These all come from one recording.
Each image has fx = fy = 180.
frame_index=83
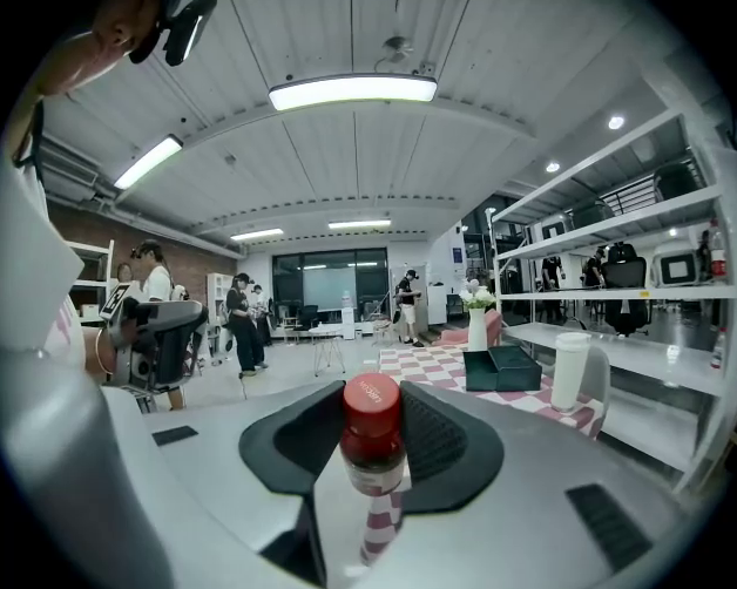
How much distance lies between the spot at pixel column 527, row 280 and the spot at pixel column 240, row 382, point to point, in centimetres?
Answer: About 864 centimeters, straight-line.
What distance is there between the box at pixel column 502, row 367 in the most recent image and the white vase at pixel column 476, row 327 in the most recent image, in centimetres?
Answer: ~35 centimeters
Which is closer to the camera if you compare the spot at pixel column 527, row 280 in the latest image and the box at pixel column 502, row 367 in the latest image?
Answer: The box at pixel column 502, row 367 in the latest image, it seems.
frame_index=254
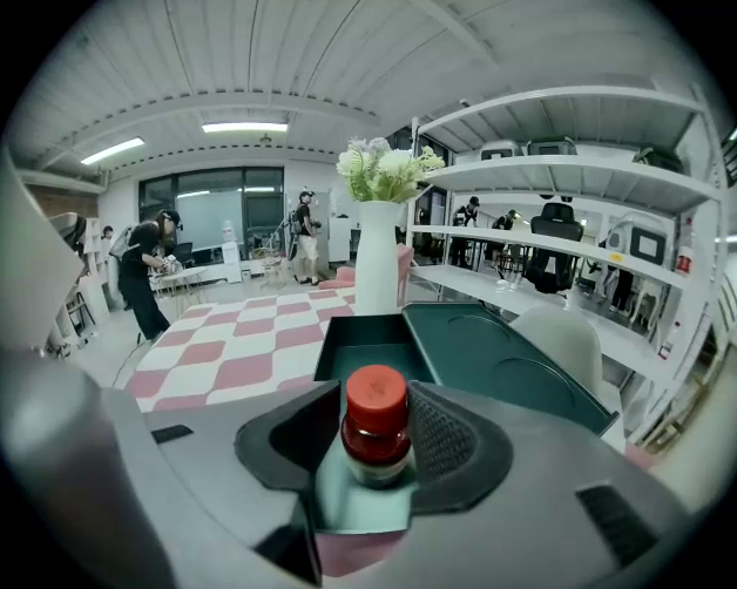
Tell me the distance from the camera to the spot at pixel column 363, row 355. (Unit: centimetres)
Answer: I'd say 27 centimeters.
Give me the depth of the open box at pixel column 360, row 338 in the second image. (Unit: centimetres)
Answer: I'd say 29 centimeters.
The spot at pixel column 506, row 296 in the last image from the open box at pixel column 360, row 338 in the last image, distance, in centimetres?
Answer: They're about 119 centimeters apart.
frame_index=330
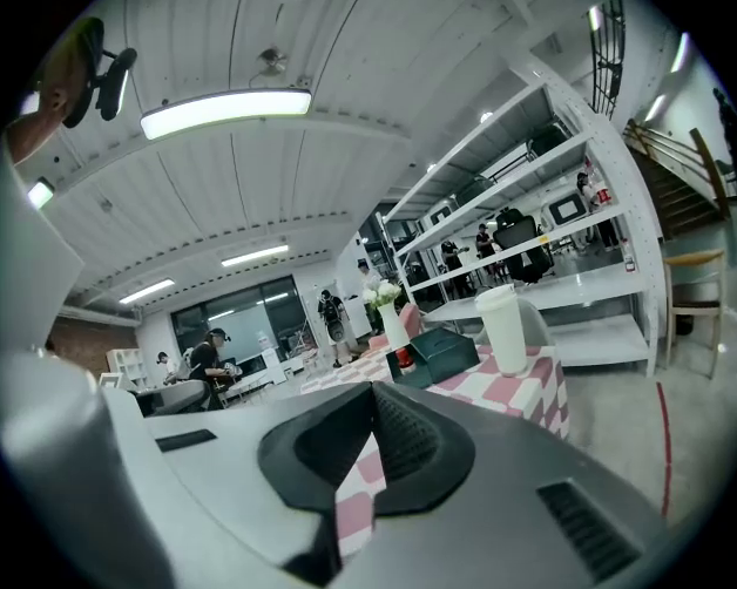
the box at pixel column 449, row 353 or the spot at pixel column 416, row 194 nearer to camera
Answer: The box at pixel column 449, row 353.
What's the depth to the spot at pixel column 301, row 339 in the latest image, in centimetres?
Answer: 473 centimeters.
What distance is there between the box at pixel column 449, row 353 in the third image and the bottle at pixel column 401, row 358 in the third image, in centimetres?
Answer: roughly 14 centimeters
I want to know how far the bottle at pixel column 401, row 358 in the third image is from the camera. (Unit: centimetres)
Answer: It's roughly 50 centimeters from the lens.
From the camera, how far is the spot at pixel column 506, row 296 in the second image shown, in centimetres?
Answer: Roughly 101 centimeters.
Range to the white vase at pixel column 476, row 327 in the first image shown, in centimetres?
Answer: Roughly 78 centimeters from the viewpoint.
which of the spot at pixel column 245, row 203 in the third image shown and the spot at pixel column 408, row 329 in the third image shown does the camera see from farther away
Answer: The spot at pixel column 245, row 203 in the third image shown is further.
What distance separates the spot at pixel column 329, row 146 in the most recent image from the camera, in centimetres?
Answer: Roughly 176 centimeters from the viewpoint.
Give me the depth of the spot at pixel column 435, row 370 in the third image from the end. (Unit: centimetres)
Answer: I'd say 69 centimeters.
